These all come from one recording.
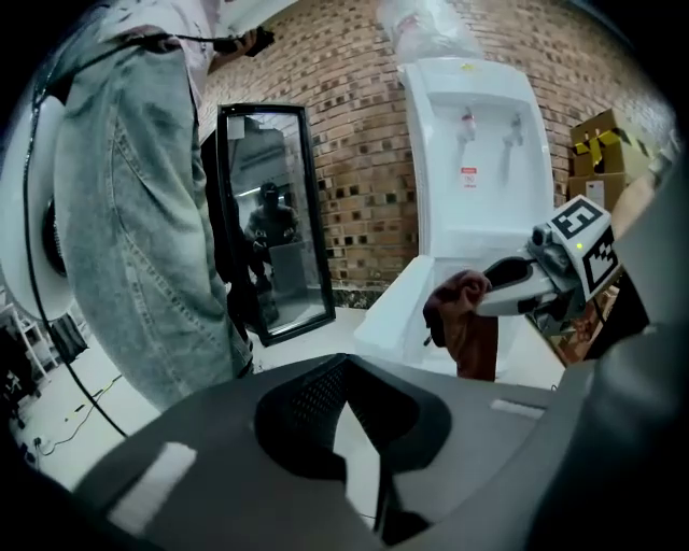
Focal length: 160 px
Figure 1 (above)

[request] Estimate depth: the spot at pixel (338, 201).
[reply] 30.1 inches
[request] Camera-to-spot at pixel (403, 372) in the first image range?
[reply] 2.9 inches
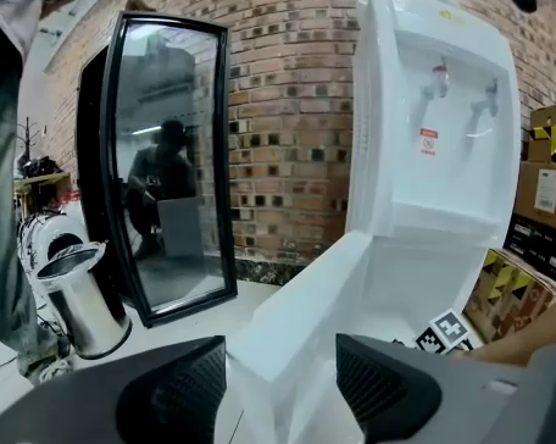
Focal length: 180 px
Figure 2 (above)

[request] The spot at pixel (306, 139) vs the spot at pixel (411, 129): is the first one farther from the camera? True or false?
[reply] true
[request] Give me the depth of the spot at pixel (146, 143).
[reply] 18.2 inches
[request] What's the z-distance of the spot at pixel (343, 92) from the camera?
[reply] 22.7 inches
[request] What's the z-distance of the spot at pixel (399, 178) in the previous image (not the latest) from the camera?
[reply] 24.3 inches
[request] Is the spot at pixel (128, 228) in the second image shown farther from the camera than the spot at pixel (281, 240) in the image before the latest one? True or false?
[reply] false
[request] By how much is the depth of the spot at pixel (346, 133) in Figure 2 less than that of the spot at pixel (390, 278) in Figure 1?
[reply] 7.4 inches
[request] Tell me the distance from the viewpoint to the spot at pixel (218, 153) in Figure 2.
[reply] 22.8 inches
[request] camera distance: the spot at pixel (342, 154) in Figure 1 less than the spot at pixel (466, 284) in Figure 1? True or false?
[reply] false
